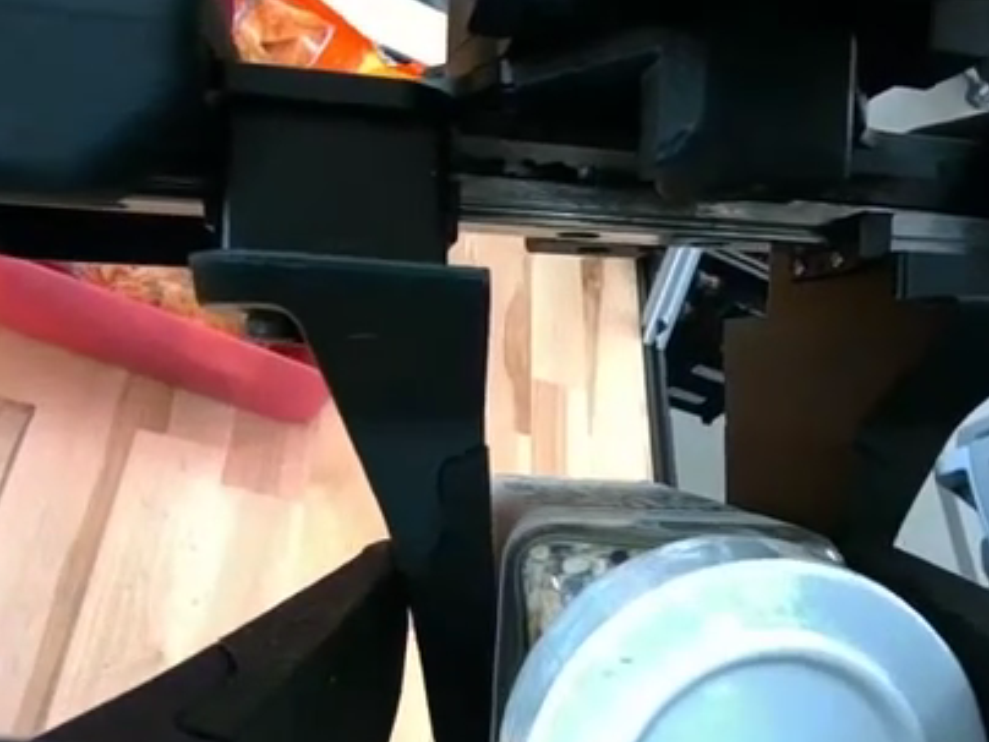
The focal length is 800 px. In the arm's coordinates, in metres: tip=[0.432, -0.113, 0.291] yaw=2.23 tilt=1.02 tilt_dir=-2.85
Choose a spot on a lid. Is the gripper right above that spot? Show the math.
Lid: at (757, 733)
Spot straight below the gripper: (623, 571)
Error right in the image ≈ -0.008 m, after correcting for the viewing angle (in raw pixels, the point is right of the landing spot)
Error up in the image ≈ -0.028 m
Image right, in the arm's axes = (cos(yaw), sin(yaw)) = (cos(2.23), sin(2.23)) = (-0.612, 0.790)
Image up, in the arm's axes = (-sin(yaw), cos(yaw)) = (-0.790, -0.612)
Move = error right × image right + error up × image up = -0.008 × (-0.612, 0.790) + (-0.028) × (-0.790, -0.612) = (0.027, 0.011) m
Goal = tip + move = (0.432, -0.113) + (0.027, 0.011) = (0.459, -0.102) m
Length of the move = √(0.027² + 0.011²) = 0.029 m
Lined up (within 0.02 m)? 0.029 ≥ 0.02, so no
